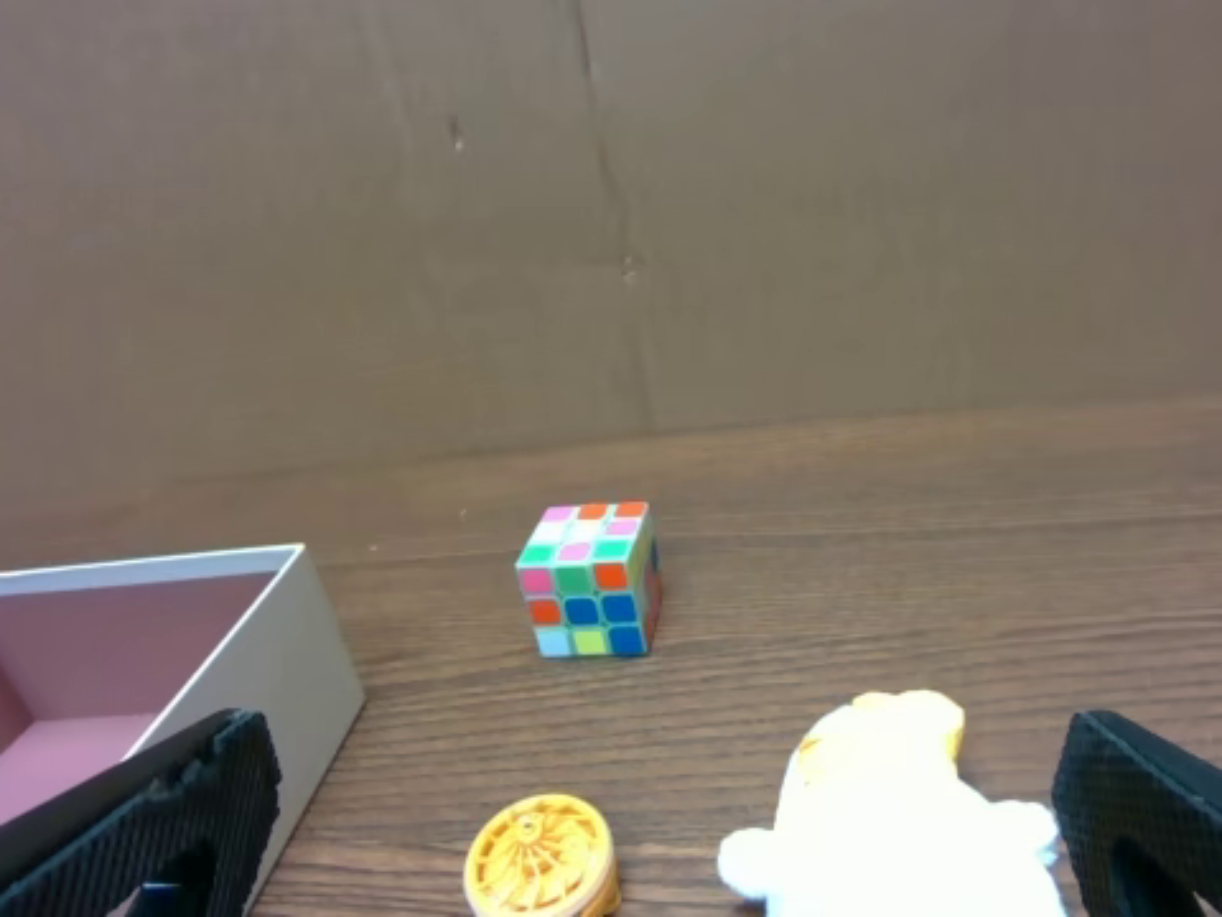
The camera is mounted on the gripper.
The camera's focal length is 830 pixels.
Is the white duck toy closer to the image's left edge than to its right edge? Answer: No.
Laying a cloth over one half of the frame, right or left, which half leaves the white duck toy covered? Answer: Right.
